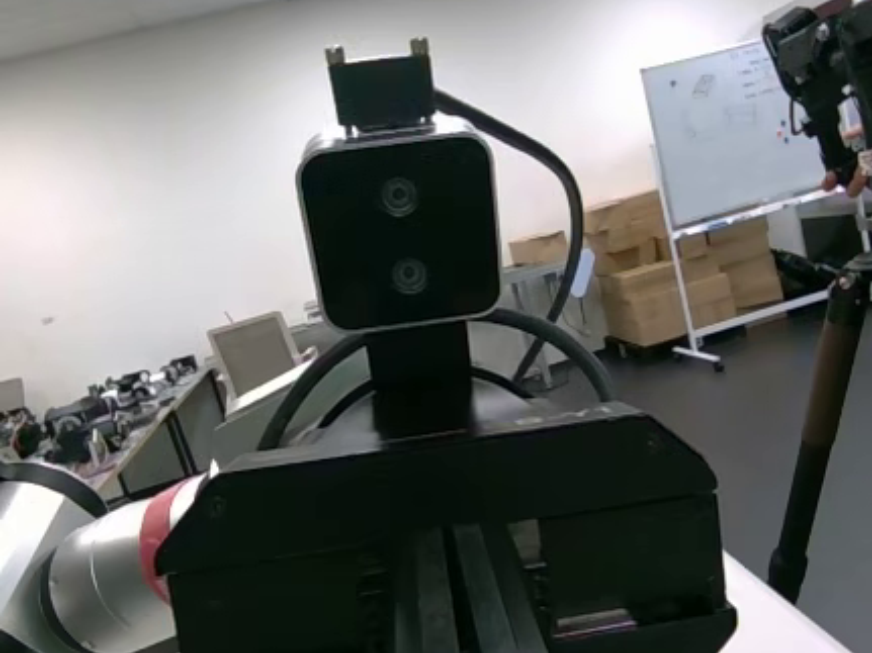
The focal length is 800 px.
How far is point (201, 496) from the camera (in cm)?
15.7
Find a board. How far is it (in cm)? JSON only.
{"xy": [723, 132], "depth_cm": 422.9}
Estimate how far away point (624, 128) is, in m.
4.927
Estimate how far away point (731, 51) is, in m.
4.174
